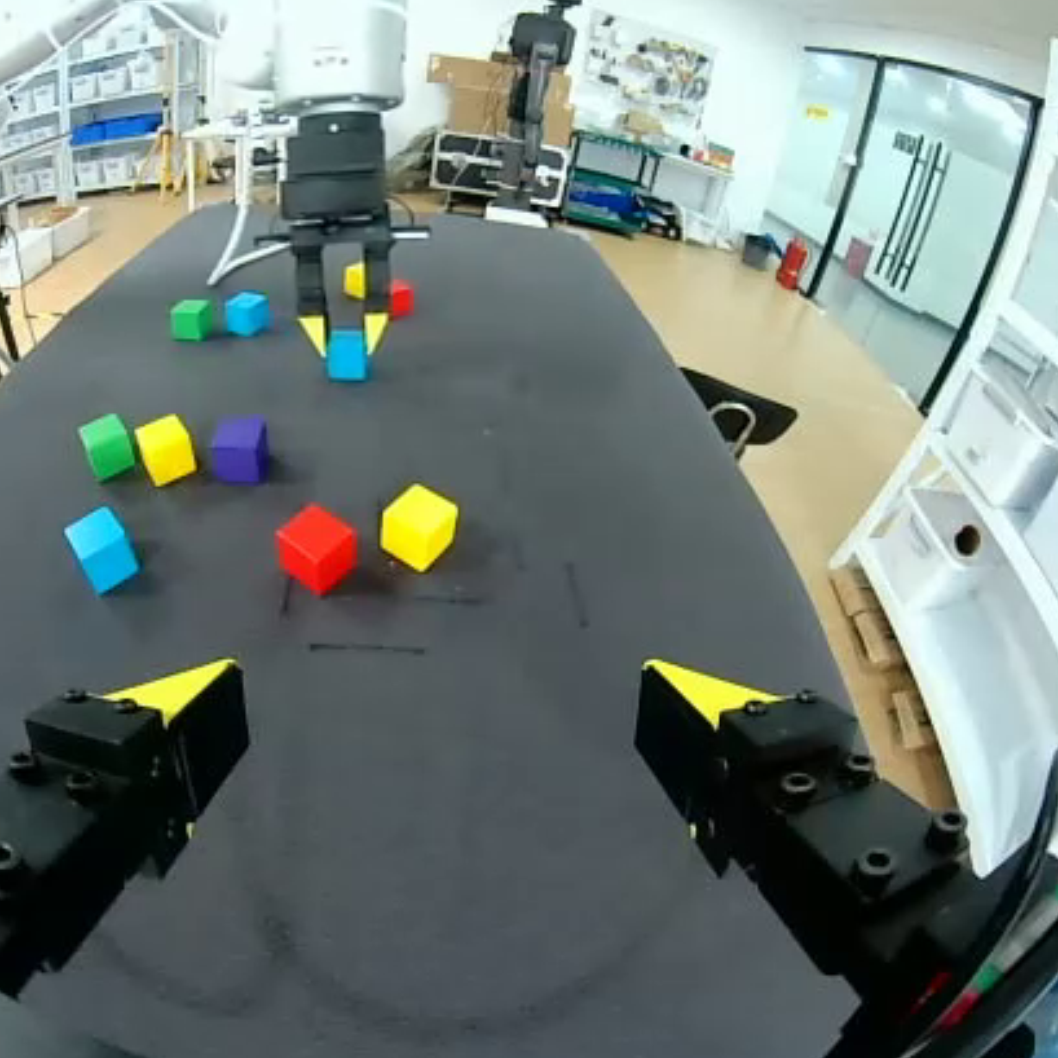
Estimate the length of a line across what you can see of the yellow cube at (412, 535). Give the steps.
Real size ≈ 4.2 cm
Edge pixels: (399, 560), (436, 495)
Size in the image = √((436 - 399)² + (560 - 495)²) = 75 px
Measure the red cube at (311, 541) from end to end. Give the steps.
Real size ≈ 4.3 cm
Edge pixels: (289, 519), (346, 576)
Size in the image = √((346 - 289)² + (576 - 519)²) = 81 px
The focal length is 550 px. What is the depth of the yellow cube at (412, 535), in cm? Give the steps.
Depth = focal length × real size / size in the image = 550 × 4.2 / 75 = 30.8 cm
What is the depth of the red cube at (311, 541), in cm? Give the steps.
Depth = focal length × real size / size in the image = 550 × 4.3 / 81 = 29.2 cm
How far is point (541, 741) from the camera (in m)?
0.24
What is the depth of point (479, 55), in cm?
327.3
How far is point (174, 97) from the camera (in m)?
3.25
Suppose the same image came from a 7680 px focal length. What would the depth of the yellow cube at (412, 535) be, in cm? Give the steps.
Depth = focal length × real size / size in the image = 7680 × 4.2 / 75 = 430.1 cm
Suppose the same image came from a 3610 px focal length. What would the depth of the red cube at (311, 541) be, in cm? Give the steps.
Depth = focal length × real size / size in the image = 3610 × 4.3 / 81 = 191.6 cm
